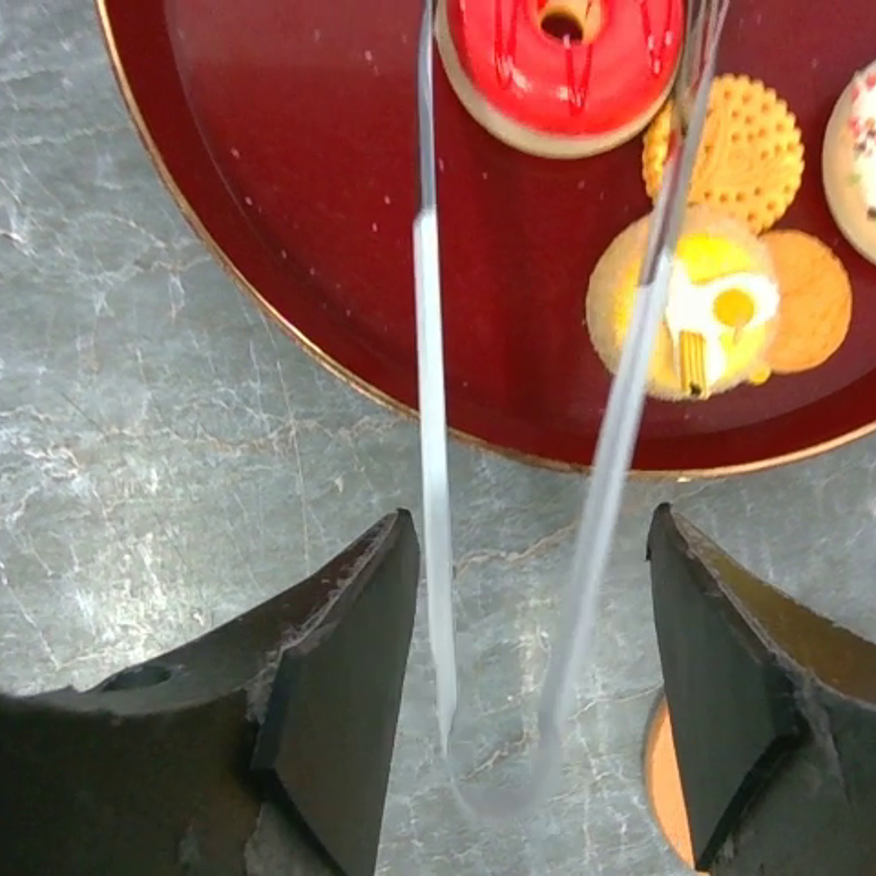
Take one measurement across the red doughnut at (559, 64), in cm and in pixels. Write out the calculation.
Actual size: about 6.0 cm
Edges: (449, 79), (672, 79)
Size in the image = 672 - 449 = 223 px
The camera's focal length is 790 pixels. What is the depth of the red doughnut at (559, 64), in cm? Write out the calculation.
Distance from the camera = focal length * actual size / size in the image = 790 * 6.0 / 223 = 21.3 cm
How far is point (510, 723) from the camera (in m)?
0.247
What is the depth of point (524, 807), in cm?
24.9
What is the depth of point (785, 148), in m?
0.233
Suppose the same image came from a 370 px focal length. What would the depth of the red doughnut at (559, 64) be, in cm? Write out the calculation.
Distance from the camera = focal length * actual size / size in the image = 370 * 6.0 / 223 = 10.0 cm
